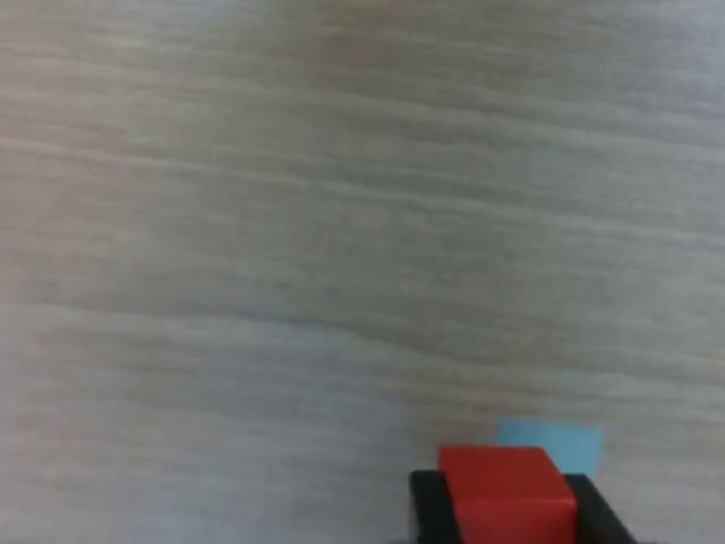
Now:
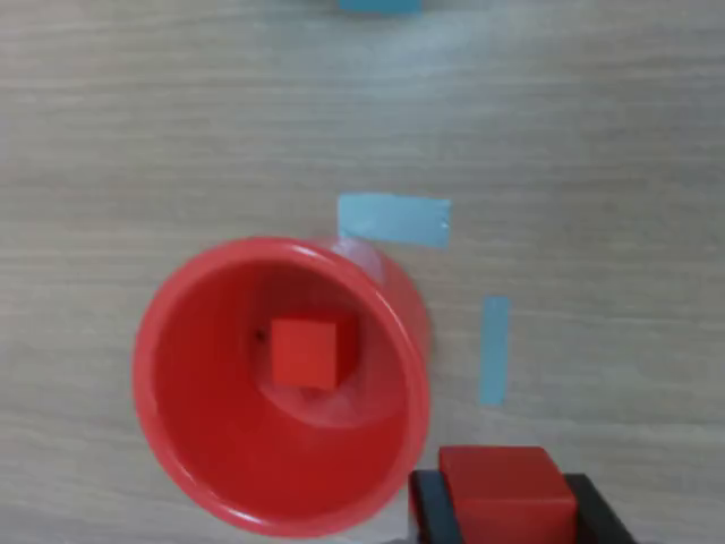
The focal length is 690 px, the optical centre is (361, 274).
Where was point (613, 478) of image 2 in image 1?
[133, 397]
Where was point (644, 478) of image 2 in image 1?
[174, 397]
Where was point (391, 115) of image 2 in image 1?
out of view
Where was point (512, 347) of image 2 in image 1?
out of view
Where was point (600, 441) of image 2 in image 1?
[115, 342]
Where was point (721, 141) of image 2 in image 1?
out of view
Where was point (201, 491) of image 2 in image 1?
out of view
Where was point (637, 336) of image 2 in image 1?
[161, 186]
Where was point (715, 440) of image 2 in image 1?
[266, 343]
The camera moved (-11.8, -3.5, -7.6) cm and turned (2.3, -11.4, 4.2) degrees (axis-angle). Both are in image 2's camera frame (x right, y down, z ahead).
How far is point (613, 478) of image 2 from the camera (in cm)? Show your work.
In image 1: (133, 397)
Lens distortion: small
With the camera's turn undone = (133, 397) rotated by (-2.3, 11.4, -4.2) degrees = (286, 431)
Shift in x = 286 - 613 = -327 px
Pixels from centre = 286 - 361 = -75 px
Depth = (focal length * move right - pixels from centre * move ahead) / shift = (690 * (-11.8) - (-75) * (-7.6)) / (-327) = (-8142 - 570) / (-327) = -8712 / (-327) = 26.6 cm
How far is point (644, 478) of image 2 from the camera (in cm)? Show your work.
In image 1: (174, 397)
Lens distortion: small
With the camera's turn undone = (174, 397) rotated by (-2.3, 11.4, -4.2) degrees = (325, 430)
Shift in x = 325 - 644 = -319 px
Pixels from centre = 325 - 361 = -36 px
Depth = (focal length * move right - pixels from centre * move ahead) / shift = (690 * (-11.8) - (-36) * (-7.6)) / (-319) = (-8142 - 273.6) / (-319) = -8415.6 / (-319) = 26.4 cm
